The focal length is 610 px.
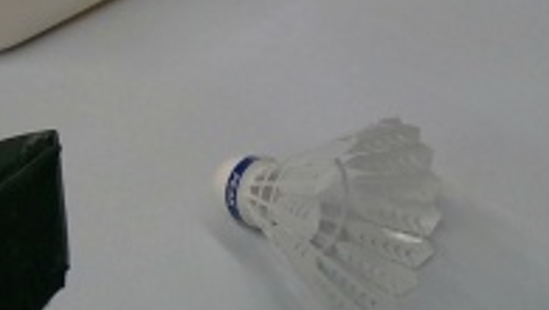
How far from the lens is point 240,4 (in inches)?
14.31

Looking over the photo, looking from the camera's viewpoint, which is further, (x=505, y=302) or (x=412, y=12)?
(x=412, y=12)

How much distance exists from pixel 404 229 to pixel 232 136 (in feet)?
0.309

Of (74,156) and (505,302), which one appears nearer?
(505,302)

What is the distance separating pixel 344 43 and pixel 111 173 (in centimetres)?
13.3

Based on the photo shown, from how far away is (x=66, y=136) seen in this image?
11.85 inches

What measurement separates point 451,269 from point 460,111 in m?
0.081

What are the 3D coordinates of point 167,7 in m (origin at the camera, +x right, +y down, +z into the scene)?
(-0.066, -0.092, 0.378)

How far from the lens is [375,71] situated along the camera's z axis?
0.957 feet

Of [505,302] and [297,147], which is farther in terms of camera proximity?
[297,147]

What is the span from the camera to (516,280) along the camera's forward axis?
0.199 meters

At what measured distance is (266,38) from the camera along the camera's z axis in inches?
13.05

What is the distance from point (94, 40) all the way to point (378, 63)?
17.3cm

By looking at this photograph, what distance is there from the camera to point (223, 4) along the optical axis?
0.367 metres

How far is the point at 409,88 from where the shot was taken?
279 millimetres

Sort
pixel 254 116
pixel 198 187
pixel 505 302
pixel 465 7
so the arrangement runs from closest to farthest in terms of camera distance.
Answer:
pixel 505 302, pixel 198 187, pixel 254 116, pixel 465 7

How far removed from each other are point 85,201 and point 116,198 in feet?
0.046

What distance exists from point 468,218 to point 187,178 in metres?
0.116

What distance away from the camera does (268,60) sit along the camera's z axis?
1.038ft

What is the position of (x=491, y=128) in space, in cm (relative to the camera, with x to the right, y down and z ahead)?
(9.0, -1.1, 25.0)

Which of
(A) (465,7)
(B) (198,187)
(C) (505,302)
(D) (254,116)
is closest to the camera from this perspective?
(C) (505,302)

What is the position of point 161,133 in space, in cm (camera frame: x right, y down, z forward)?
(-5.2, -1.0, 29.0)

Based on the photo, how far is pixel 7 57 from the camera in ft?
1.206
